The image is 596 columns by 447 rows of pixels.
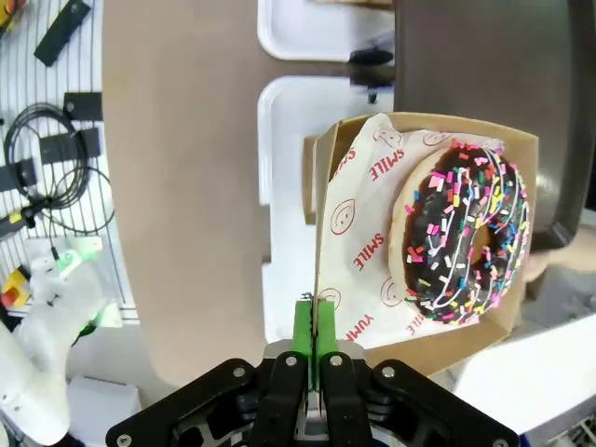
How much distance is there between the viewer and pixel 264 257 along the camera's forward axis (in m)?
0.551

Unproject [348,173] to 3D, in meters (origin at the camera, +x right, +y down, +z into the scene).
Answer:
(0.022, -0.025, 0.144)

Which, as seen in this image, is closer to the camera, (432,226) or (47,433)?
(432,226)

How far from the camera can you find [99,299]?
65.9cm

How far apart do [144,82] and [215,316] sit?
41.0 centimetres

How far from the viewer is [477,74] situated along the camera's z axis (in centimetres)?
29.2

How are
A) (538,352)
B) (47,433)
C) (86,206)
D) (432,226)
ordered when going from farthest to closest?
(538,352) > (86,206) > (47,433) > (432,226)

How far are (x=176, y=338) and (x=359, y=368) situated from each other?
57.6 cm

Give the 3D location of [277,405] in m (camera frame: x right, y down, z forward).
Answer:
(-0.006, 0.048, 0.086)

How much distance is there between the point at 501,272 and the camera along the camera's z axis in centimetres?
15.9

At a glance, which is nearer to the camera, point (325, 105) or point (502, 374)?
point (325, 105)

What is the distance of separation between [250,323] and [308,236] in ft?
0.655

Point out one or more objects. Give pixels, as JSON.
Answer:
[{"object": "shallow brown cardboard box", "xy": [423, 140]}]

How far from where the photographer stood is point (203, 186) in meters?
0.498

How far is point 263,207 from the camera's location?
20.43 inches

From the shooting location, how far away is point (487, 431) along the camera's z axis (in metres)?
0.069

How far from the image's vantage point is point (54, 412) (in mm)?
395

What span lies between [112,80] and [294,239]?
382 millimetres
